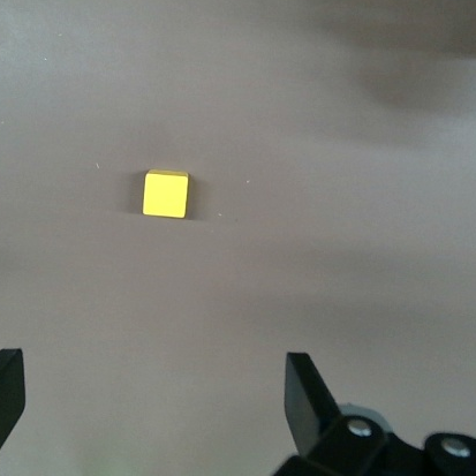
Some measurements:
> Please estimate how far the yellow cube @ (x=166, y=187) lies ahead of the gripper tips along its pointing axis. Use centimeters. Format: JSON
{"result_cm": 37.0}
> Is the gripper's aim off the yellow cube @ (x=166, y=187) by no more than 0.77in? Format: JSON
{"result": false}
